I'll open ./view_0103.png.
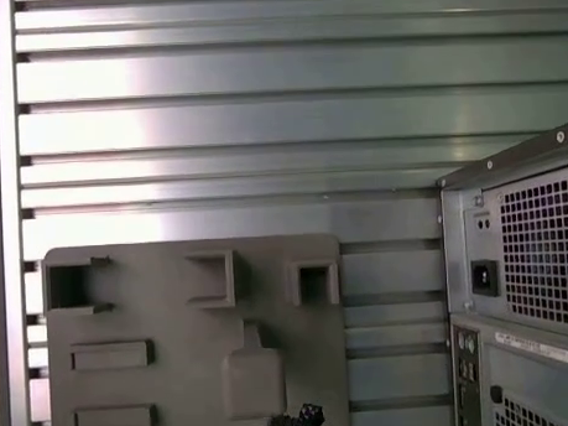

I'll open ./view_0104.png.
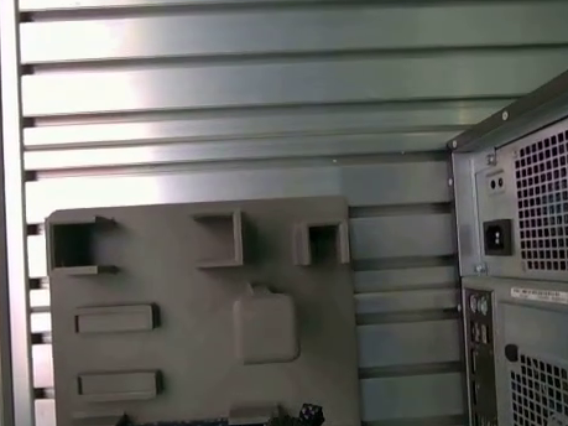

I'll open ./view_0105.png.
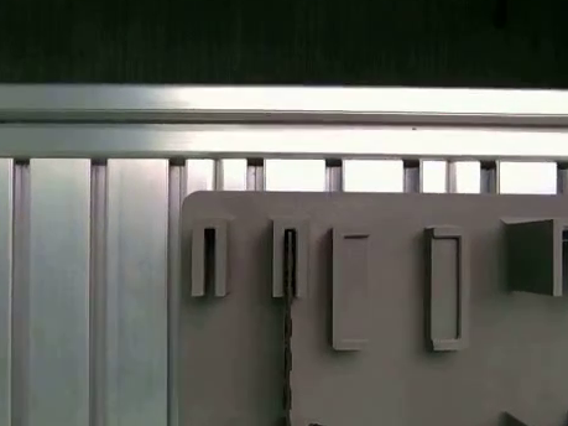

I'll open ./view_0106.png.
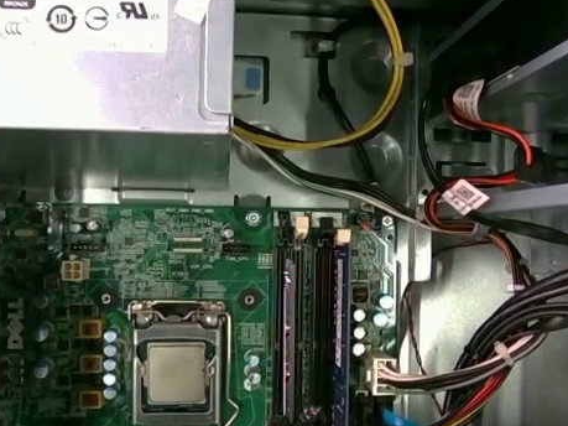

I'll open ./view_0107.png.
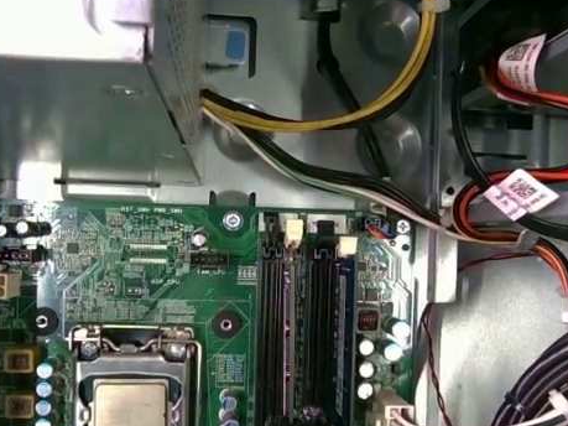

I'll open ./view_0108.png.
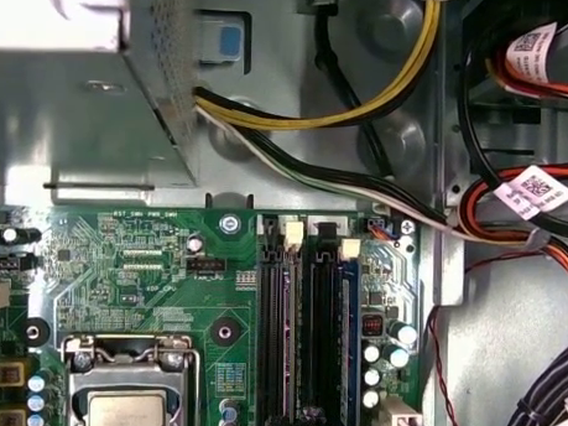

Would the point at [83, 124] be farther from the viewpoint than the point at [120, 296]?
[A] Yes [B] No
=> [B] No
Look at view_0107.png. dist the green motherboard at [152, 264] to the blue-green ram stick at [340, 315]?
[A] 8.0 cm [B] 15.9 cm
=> [A] 8.0 cm
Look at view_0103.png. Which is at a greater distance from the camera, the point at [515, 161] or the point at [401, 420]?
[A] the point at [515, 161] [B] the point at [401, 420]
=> [B] the point at [401, 420]
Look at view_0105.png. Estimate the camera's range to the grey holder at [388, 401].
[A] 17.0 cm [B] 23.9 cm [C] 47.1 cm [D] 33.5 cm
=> [B] 23.9 cm
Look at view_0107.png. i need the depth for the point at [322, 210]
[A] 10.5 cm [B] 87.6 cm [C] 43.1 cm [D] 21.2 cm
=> [D] 21.2 cm
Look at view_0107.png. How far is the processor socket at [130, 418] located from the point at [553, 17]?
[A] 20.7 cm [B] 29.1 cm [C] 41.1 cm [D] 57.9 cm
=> [A] 20.7 cm
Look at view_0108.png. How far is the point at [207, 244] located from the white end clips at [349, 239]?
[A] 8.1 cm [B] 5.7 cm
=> [B] 5.7 cm
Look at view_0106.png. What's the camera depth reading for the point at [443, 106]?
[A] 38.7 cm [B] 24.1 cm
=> [B] 24.1 cm
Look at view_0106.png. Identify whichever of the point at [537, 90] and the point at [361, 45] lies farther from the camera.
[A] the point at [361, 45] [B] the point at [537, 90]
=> [A] the point at [361, 45]
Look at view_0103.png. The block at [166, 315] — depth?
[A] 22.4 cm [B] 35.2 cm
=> [B] 35.2 cm
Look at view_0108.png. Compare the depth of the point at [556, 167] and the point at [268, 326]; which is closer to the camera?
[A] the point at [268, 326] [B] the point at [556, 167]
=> [B] the point at [556, 167]
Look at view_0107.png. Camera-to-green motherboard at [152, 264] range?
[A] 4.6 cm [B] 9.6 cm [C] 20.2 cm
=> [C] 20.2 cm
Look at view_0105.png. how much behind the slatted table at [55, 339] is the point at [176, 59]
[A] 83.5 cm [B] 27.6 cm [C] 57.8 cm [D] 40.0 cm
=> [A] 83.5 cm
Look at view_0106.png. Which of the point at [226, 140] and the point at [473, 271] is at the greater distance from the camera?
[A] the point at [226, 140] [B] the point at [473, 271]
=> [B] the point at [473, 271]
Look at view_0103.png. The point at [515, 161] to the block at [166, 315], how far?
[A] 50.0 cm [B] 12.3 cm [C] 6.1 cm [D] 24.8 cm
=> [D] 24.8 cm
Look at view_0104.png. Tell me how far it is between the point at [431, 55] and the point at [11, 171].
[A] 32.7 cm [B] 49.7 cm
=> [A] 32.7 cm
